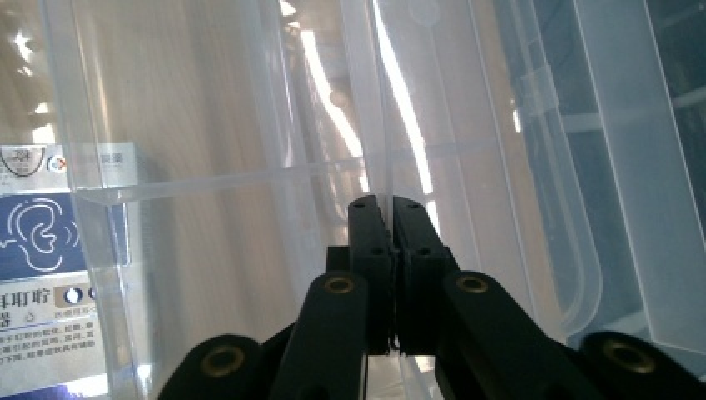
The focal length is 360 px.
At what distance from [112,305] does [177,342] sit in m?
0.039

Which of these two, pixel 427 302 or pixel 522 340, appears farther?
pixel 427 302

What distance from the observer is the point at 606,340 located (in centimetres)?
6.0

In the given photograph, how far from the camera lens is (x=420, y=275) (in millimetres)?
80

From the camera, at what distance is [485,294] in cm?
7.1

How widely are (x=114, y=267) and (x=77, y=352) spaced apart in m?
0.043

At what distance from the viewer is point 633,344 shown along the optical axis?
0.195ft

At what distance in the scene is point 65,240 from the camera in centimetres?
18.0

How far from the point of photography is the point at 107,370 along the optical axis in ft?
0.599

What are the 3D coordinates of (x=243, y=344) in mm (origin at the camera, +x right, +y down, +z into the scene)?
(-18, 24, 60)

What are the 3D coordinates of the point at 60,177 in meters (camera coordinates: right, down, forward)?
(-0.148, -0.012, 0.182)

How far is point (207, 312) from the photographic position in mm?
205

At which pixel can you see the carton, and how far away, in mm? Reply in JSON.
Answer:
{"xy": [42, 275], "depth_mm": 175}

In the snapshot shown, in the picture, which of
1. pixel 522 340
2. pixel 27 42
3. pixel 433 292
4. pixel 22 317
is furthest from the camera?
pixel 27 42

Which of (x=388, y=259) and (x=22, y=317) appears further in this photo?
(x=22, y=317)

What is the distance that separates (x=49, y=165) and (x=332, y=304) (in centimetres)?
19.0

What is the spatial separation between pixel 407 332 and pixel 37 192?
0.196 m

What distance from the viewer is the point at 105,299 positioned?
18.6cm
